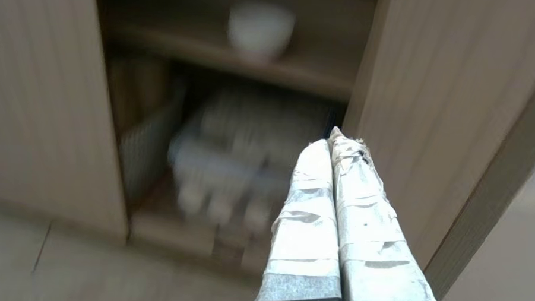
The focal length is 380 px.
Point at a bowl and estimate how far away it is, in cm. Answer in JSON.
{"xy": [259, 28], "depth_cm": 66.2}
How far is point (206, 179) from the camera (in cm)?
78.8
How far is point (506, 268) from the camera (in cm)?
70.7
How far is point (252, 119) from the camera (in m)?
0.934
